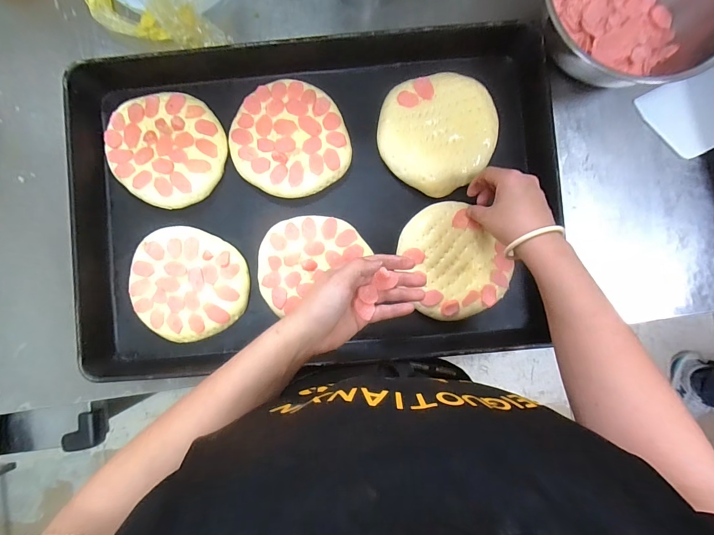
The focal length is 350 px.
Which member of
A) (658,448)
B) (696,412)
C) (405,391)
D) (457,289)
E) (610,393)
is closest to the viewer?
(405,391)

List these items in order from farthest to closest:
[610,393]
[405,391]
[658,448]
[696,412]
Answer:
[696,412] > [610,393] > [658,448] > [405,391]

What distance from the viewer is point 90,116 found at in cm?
46.2

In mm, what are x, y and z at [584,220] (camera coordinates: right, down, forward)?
(318, -65, 486)

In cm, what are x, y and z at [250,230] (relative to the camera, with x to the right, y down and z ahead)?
(-14.3, -4.9, 46.5)

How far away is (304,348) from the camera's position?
315mm

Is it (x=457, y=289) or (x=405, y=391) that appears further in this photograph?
(x=457, y=289)

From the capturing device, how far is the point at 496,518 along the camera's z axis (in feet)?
0.48

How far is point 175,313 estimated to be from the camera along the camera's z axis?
445 mm

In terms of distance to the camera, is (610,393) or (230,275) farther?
(230,275)

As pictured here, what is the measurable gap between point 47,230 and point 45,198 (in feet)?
0.15

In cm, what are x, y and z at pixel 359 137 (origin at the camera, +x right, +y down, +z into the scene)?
(0.3, -17.6, 47.2)

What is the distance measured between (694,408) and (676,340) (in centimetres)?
25.5

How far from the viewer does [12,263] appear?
474mm

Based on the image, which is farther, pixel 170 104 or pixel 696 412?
pixel 696 412

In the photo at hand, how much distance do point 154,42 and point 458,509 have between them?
626 millimetres

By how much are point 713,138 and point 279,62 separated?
587 millimetres

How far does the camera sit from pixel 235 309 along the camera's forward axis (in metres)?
0.45

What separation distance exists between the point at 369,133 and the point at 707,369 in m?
1.48

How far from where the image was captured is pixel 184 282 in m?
0.45

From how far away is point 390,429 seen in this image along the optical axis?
7.52 inches

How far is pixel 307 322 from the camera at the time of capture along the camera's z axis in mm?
310

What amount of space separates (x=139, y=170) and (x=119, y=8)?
244 mm
